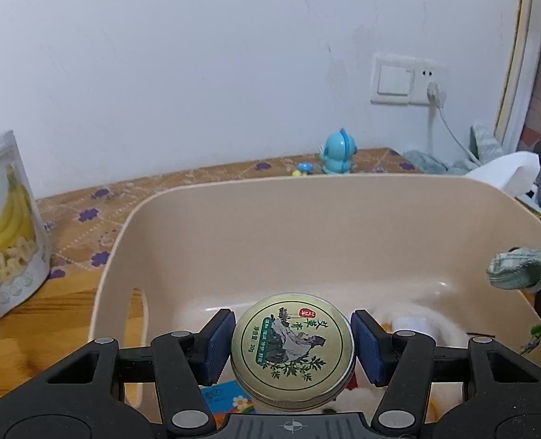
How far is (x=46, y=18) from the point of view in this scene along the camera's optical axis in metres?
0.335

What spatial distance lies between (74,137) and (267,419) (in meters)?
0.504

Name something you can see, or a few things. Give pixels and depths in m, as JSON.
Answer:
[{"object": "round tin", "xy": [293, 346], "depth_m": 0.127}]

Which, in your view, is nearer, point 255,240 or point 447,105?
point 255,240

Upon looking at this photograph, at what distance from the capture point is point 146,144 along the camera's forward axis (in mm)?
492

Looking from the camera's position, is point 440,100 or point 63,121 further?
point 440,100

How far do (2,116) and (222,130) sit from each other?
0.345m

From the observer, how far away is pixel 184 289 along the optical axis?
279 millimetres

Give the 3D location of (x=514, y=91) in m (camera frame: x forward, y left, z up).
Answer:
(0.636, -0.564, 0.312)

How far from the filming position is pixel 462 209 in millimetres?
279

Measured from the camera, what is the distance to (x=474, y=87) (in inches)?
24.70

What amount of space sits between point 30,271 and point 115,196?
18.7 centimetres

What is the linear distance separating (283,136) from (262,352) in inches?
18.59

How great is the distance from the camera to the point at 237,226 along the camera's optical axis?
0.868 feet

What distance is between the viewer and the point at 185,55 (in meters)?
0.439

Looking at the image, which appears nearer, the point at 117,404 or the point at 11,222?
the point at 117,404

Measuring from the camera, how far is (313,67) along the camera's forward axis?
509mm

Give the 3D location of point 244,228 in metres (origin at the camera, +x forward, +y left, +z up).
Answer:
(0.266, 0.020, -0.007)
